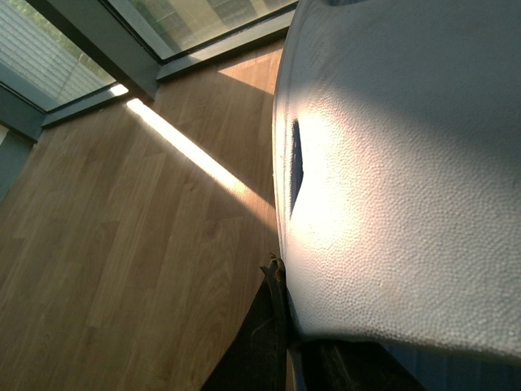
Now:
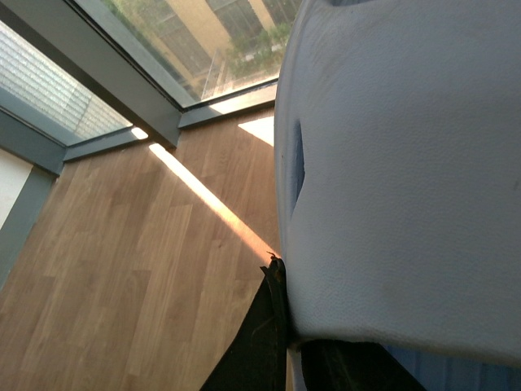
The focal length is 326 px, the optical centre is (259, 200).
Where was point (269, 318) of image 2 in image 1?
on the gripper
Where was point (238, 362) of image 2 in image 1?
on the gripper
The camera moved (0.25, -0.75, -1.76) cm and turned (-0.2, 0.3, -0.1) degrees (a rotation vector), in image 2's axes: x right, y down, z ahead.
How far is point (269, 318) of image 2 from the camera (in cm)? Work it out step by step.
Same point in image 1: it moves with the camera, so can't triangulate
Depth by eye ≈ 7.0 cm
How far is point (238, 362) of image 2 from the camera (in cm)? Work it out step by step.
Same point in image 1: it moves with the camera, so can't triangulate
Depth by eye ≈ 6.1 cm
